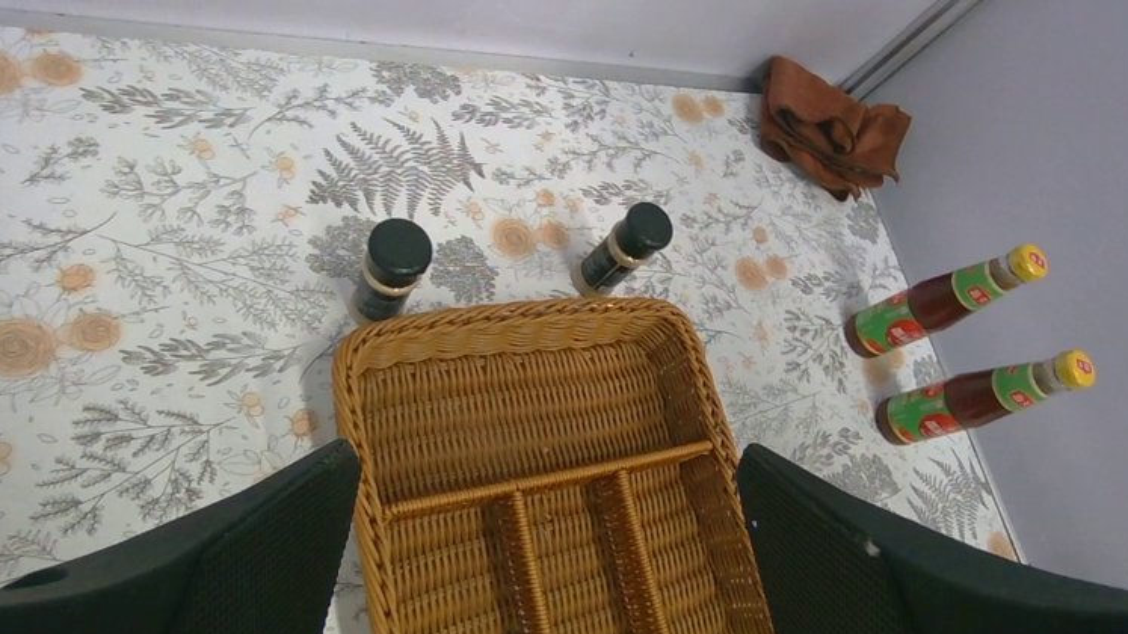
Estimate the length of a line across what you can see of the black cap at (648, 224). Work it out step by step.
Actual span ~ 4.3 cm
Edges: (638, 257), (655, 205)
Span in pixels = sqrt((655 - 638)**2 + (257 - 205)**2) = 55 px
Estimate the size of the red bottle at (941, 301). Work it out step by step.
Actual span ~ 19.5 cm
Edges: (847, 340), (1045, 259)
Span in pixels = sqrt((1045 - 847)**2 + (340 - 259)**2) = 214 px
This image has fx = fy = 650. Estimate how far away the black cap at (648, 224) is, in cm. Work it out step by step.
Depth = focal length * actual span / span in pixels = 650 * 4.3 / 55 = 50.8 cm
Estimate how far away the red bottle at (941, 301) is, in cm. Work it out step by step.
Depth = focal length * actual span / span in pixels = 650 * 19.5 / 214 = 59.2 cm
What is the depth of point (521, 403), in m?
0.517
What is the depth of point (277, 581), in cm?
10.4
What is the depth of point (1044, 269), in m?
0.556
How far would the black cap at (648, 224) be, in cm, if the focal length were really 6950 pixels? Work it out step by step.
Depth = focal length * actual span / span in pixels = 6950 * 4.3 / 55 = 543.4 cm
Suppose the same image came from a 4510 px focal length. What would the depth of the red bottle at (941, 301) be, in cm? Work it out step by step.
Depth = focal length * actual span / span in pixels = 4510 * 19.5 / 214 = 411.0 cm
